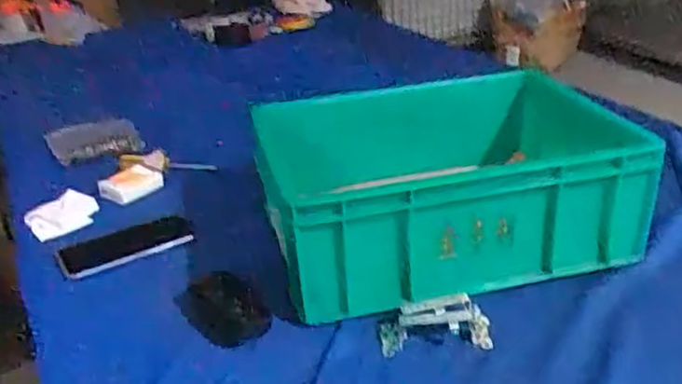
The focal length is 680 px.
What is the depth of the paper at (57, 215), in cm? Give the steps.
Opposite edges: (32, 233), (94, 197)
Actual size ~ 9.8 cm
Size in the image = sqrt((94 - 32)**2 + (233 - 197)**2) = 72 px
Depth = focal length * actual size / size in the image = 680 * 9.8 / 72 = 92.6 cm
